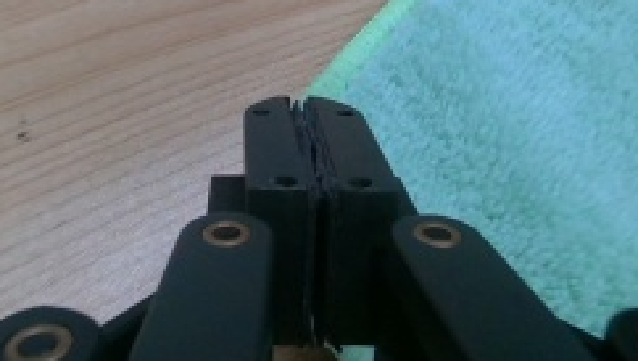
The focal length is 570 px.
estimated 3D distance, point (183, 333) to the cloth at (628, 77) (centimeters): 12.4
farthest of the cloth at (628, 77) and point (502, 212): cloth at (628, 77)
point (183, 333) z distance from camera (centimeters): 5.9
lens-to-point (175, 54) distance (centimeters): 13.2
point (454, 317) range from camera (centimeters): 6.4
